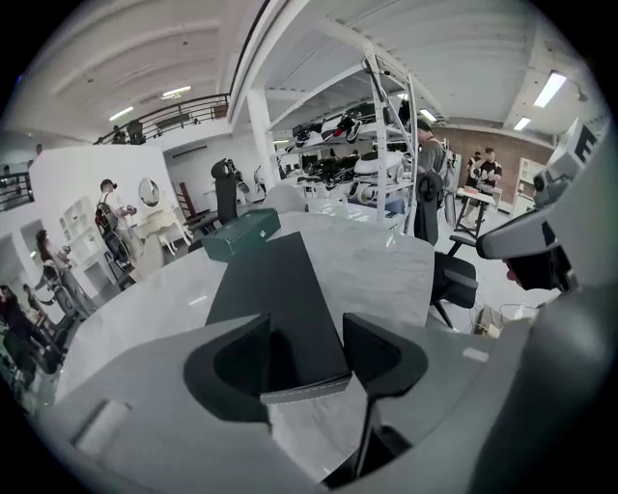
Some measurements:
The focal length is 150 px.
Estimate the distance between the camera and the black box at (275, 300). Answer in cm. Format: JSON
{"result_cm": 11.6}
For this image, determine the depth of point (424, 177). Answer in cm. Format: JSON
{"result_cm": 75.1}
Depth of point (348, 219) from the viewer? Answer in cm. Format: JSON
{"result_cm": 54.5}
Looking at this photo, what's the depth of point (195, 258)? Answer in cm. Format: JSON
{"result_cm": 45.4}
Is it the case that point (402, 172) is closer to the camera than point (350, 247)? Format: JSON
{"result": false}
